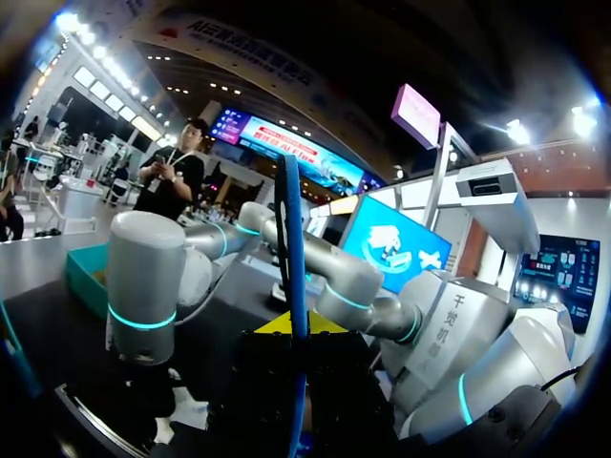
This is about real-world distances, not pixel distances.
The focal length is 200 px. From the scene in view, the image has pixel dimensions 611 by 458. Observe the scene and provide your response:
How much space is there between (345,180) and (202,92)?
616.8cm

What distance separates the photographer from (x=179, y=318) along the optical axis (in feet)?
2.279

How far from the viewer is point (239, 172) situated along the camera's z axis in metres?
6.722

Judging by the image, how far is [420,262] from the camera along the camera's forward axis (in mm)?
1604

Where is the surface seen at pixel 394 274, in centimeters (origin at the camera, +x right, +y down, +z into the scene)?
(78.6, 35.2, 160.5)

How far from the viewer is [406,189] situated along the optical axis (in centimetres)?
358.8

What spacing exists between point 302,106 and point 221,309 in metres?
5.281

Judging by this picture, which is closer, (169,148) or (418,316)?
(418,316)

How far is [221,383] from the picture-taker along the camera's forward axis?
48.5 centimetres

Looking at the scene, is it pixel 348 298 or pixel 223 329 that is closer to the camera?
pixel 348 298

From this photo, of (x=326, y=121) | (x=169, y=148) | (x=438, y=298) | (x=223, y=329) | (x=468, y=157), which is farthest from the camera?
(x=326, y=121)

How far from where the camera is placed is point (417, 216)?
126.08 inches

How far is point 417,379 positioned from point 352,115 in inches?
233.70

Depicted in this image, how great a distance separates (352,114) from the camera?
483.2 centimetres

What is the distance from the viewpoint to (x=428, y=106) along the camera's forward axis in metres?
1.718

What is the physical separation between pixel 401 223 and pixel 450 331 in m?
1.457

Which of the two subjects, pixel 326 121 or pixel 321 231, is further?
pixel 321 231

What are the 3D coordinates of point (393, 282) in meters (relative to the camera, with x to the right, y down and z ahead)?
(0.782, 0.428, 1.602)

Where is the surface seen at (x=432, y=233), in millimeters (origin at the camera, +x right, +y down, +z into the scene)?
(1198, -4, 1606)

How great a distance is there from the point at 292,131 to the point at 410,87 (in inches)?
210.74

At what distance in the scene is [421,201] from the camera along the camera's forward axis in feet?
10.142

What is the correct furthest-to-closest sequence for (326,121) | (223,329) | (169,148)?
1. (326,121)
2. (169,148)
3. (223,329)

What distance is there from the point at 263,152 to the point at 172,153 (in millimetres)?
5970
